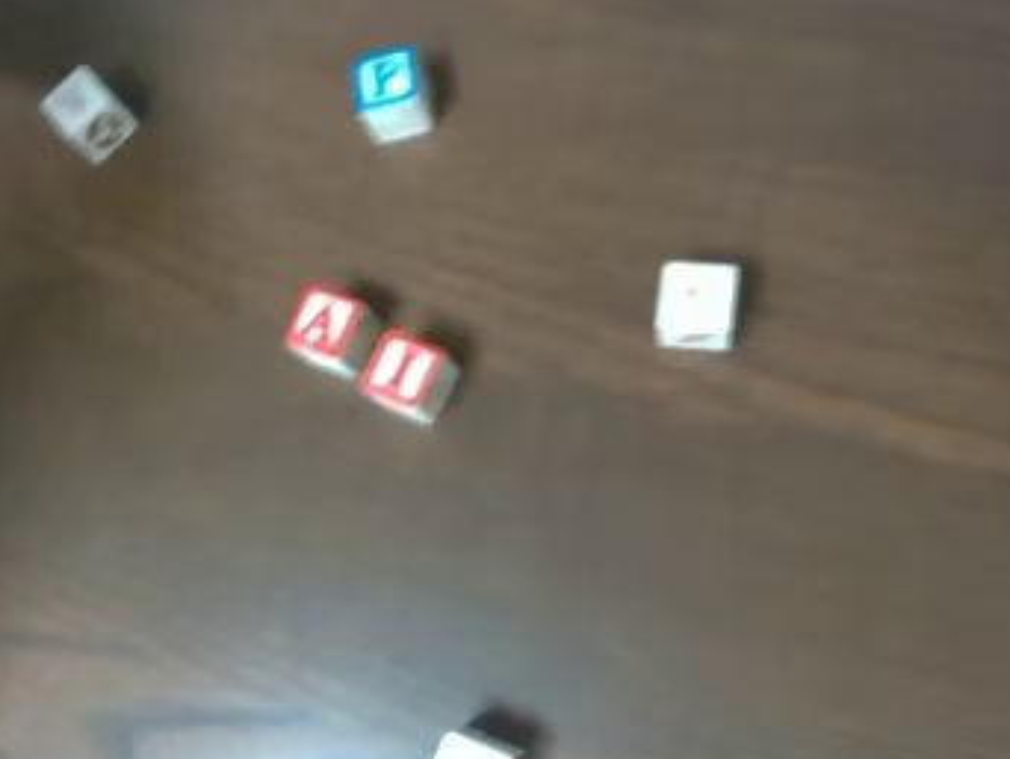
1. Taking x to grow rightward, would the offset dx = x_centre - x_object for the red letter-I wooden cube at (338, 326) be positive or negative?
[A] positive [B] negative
[A] positive
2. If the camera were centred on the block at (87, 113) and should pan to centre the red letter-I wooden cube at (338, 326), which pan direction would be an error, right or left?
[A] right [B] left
[B] left
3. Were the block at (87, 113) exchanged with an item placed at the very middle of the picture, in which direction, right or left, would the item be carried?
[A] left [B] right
[A] left
